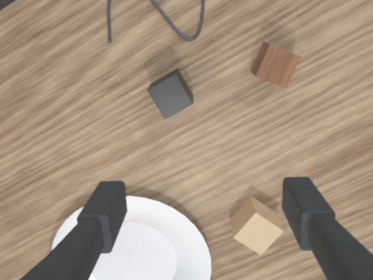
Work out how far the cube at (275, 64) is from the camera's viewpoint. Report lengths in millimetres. approximately 394 millimeters
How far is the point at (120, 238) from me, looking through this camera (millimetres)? approximately 508 millimeters
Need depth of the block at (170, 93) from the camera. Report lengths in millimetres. approximately 403 millimeters
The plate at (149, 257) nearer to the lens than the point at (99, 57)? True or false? false
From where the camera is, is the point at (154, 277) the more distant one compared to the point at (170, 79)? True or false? true
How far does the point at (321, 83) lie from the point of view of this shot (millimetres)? approximately 436 millimeters
